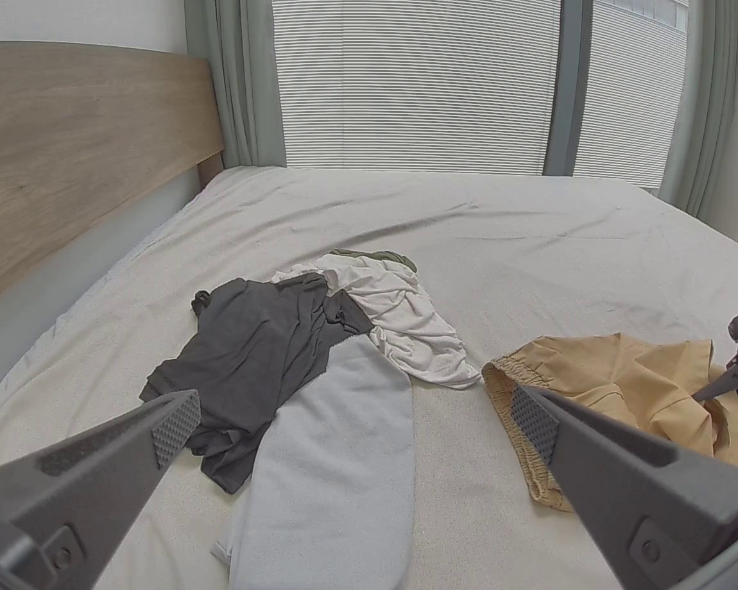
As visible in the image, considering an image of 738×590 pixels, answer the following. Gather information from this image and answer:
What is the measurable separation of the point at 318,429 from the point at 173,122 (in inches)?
39.15

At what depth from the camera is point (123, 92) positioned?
1.942ft

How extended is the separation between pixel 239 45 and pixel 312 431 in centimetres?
133.6

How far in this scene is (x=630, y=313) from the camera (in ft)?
1.80

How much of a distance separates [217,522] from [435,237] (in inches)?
27.57

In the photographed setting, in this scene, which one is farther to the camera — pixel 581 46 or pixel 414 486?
pixel 581 46

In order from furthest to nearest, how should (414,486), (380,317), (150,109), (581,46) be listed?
(581,46) → (150,109) → (380,317) → (414,486)

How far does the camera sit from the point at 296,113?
129.7 cm

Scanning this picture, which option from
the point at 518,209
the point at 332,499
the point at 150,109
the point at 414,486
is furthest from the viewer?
the point at 518,209

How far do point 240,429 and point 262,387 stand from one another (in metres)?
0.06

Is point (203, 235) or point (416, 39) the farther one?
point (416, 39)

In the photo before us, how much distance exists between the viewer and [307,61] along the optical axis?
46.54 inches

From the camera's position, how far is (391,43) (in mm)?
1165

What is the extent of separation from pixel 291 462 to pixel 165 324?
12.60 inches

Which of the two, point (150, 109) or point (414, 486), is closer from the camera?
point (414, 486)

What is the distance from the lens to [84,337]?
42.2cm

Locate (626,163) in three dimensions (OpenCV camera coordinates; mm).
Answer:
(1417, -641, 1451)

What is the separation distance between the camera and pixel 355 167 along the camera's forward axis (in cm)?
145.8

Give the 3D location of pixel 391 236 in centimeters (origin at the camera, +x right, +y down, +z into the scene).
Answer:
(5.4, -14.0, 79.2)

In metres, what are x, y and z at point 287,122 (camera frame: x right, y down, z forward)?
(-0.360, -0.758, 1.314)

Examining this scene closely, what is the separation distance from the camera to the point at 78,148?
48.6 centimetres

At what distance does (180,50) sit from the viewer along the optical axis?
0.93m

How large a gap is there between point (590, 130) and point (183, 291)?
1.83 meters
